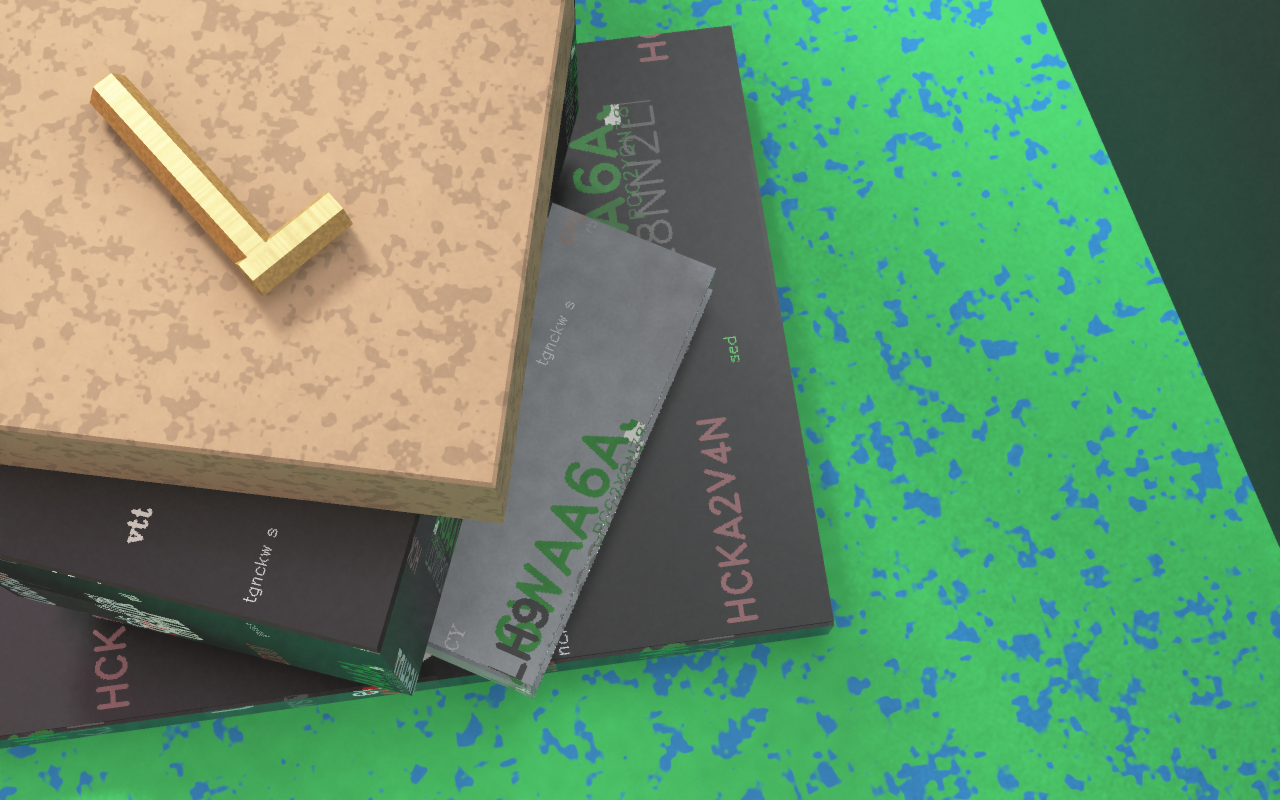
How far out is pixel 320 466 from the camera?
34.8 centimetres

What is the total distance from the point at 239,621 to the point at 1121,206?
0.275m

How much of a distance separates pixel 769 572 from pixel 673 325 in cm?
6.8

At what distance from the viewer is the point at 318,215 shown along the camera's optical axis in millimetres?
354

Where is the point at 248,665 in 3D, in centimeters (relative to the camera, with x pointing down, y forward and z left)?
(6.6, 45.3, 9.8)

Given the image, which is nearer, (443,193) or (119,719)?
(443,193)

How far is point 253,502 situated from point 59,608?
10.6cm

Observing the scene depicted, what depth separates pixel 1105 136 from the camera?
51.1 cm

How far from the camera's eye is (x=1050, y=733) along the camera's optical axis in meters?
0.467

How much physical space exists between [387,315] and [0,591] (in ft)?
0.538

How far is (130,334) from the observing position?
354 millimetres

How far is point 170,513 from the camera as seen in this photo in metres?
0.377

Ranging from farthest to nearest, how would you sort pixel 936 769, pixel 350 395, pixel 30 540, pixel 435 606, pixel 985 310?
pixel 985 310 → pixel 936 769 → pixel 435 606 → pixel 30 540 → pixel 350 395

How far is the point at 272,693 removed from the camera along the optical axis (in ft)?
1.479

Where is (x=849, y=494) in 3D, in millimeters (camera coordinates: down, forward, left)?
(25, 484, -56)

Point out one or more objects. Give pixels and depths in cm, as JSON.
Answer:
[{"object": "hex key", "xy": [213, 195], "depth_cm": 35.4}]

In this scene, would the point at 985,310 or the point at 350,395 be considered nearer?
the point at 350,395

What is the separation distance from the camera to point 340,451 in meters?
0.348
